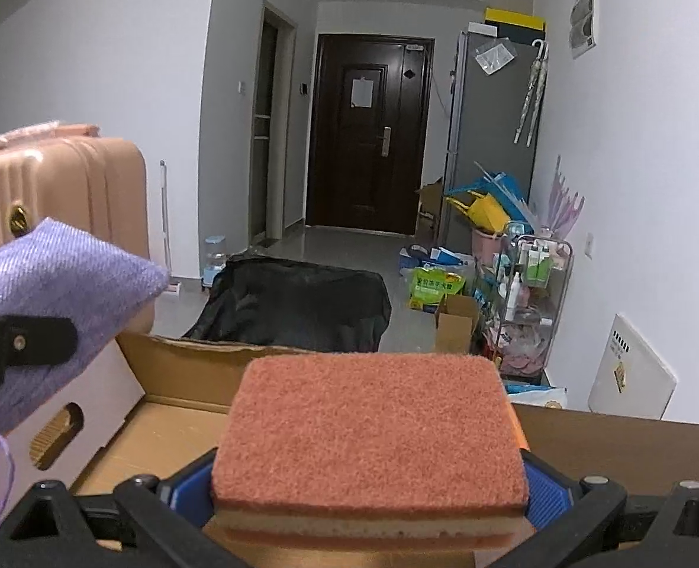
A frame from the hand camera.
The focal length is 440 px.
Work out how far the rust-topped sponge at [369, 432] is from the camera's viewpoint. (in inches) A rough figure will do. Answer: 5
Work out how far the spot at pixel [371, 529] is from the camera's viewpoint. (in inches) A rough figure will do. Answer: 4
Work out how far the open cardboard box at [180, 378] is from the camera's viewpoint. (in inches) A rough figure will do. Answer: 14
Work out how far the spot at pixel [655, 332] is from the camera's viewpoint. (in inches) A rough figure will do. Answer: 36
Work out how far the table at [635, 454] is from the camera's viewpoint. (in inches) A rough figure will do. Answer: 12
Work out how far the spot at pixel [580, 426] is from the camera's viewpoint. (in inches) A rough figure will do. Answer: 14
